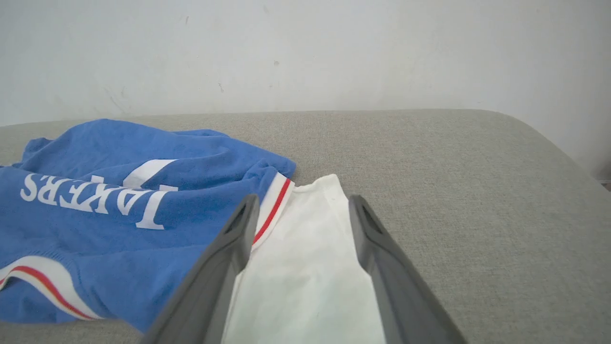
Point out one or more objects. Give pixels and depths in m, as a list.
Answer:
- white wall (305,48): 0.455 m

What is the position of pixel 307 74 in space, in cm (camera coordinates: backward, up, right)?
(-49.0, 20.1, 1.0)

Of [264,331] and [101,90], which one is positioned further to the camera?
[101,90]

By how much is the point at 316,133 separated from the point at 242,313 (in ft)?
0.800

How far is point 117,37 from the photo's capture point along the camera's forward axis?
1.471 feet

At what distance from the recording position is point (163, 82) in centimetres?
51.2

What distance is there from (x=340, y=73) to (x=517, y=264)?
0.421 meters

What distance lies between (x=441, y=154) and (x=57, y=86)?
79.9cm

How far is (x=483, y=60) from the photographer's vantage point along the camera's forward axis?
455mm

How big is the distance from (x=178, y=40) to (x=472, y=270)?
1.864 feet

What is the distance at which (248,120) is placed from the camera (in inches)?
14.92

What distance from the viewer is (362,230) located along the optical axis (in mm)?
88

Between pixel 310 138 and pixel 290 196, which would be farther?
pixel 310 138

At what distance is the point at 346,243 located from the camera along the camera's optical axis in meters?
0.195

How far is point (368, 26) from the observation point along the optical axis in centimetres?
42.4

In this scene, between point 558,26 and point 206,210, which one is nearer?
point 206,210

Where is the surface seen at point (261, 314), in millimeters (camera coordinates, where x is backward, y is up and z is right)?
(-151, -92, -27)

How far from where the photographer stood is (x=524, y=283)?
0.173 meters
